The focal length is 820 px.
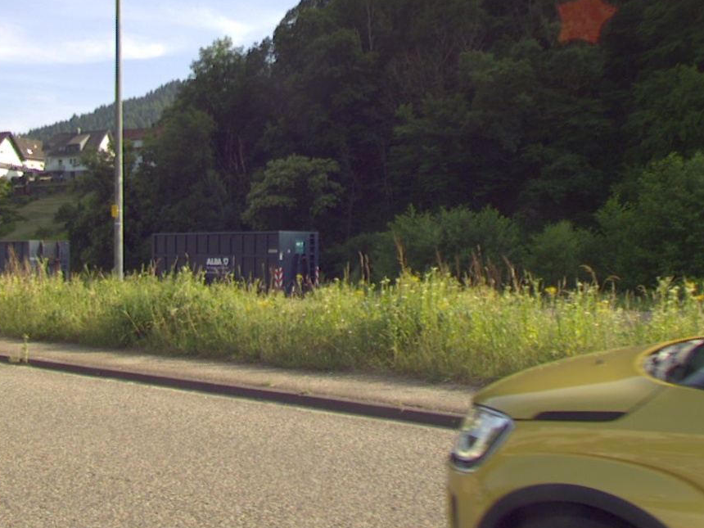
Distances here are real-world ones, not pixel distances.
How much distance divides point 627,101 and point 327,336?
79849 mm

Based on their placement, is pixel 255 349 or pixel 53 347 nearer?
pixel 255 349

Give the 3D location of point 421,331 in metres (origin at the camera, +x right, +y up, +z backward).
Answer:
(0.70, -0.69, -8.94)

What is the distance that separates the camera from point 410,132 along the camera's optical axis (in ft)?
265

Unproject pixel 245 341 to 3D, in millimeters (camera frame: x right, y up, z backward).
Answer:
(-1258, -884, -9504)

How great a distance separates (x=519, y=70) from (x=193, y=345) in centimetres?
7377

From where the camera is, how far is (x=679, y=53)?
8411cm

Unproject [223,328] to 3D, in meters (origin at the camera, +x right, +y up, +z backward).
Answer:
(-1.56, -0.76, -9.77)

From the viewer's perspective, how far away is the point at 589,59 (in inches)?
3287

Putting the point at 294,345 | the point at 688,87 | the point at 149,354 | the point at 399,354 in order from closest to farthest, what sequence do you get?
the point at 399,354 → the point at 294,345 → the point at 149,354 → the point at 688,87

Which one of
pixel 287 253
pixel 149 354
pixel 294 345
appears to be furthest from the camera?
pixel 287 253

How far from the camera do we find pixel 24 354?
9615 millimetres

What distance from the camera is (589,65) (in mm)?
81270

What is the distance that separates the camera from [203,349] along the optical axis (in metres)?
9.67

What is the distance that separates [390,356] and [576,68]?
75.0 metres

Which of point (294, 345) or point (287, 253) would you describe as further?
point (287, 253)

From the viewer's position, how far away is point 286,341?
9.26m

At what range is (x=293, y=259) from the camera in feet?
102

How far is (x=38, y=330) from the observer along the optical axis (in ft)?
36.8

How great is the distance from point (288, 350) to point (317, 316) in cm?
64

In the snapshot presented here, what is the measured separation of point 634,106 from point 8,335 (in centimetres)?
7893

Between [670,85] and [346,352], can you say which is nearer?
[346,352]

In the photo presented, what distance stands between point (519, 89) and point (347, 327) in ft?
243
